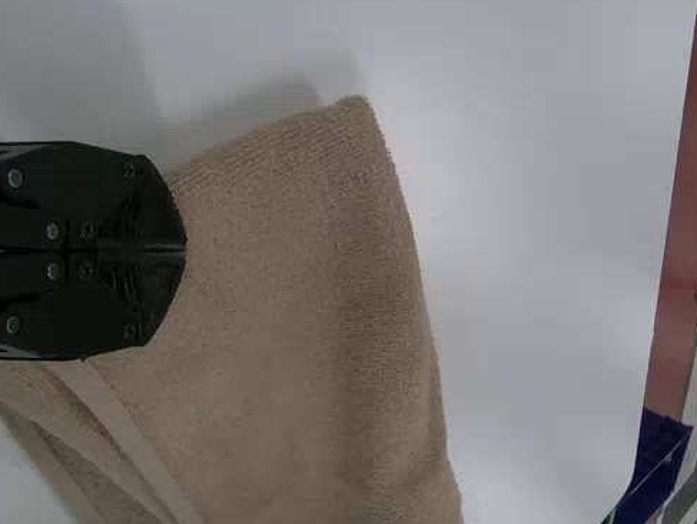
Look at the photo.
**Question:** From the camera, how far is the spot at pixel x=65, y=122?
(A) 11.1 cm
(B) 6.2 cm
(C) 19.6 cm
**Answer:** C

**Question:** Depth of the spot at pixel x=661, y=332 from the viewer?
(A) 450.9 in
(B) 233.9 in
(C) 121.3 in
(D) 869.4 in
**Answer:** C

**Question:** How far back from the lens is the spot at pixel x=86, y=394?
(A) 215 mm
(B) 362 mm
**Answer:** A

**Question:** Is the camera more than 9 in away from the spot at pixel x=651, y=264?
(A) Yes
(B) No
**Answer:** A

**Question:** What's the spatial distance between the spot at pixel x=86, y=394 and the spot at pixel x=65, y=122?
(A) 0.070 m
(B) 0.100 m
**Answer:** B

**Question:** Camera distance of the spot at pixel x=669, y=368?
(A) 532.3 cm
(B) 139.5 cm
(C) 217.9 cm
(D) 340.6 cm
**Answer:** D

